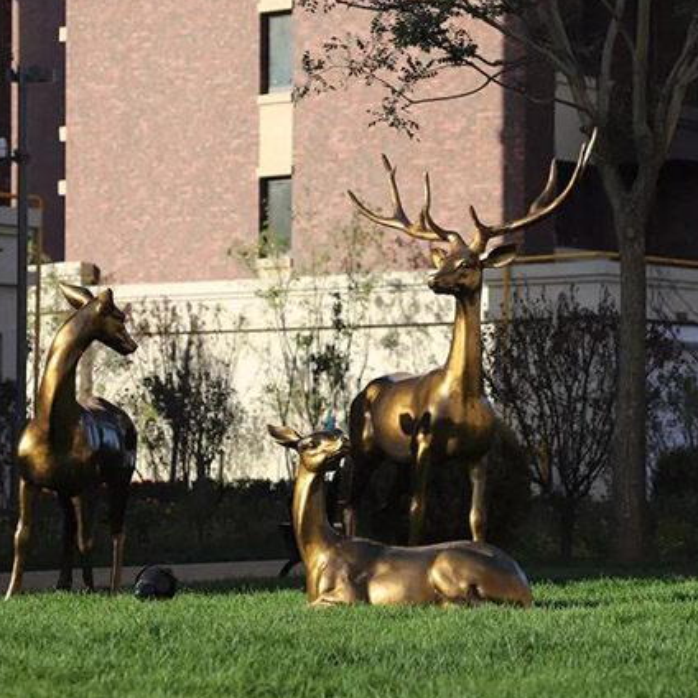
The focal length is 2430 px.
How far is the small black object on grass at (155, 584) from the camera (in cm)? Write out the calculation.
Edges: (133, 583), (179, 583)
True size ≈ 31.2 cm
Size in the image = 179 - 133 = 46 px
Depth = focal length × true size / size in the image = 2430 × 31.2 / 46 = 1648.2 cm
